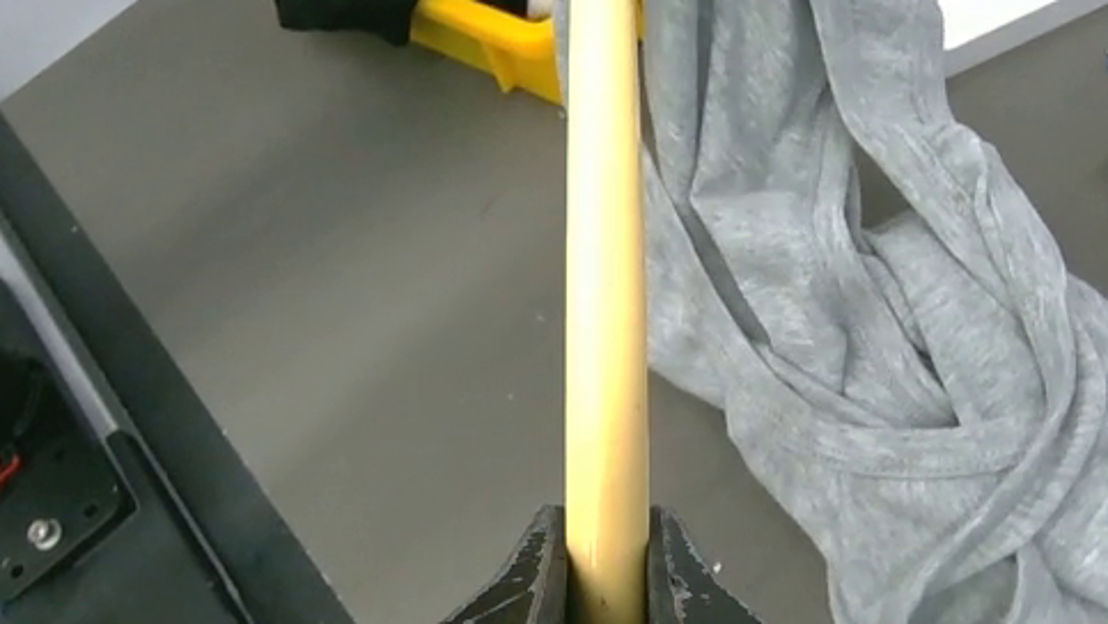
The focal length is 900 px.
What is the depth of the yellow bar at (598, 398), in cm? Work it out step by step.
Physical span ≈ 1.1 cm
Edges: (567, 399), (645, 398)
Span in the image = sqrt((645 - 567)^2 + (399 - 398)^2) = 78 px
Depth = focal length * physical span / span in the image = 900 * 1.1 / 78 = 12.7 cm
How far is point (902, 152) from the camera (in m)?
0.274
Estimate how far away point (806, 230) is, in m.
0.281
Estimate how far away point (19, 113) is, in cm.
56.4
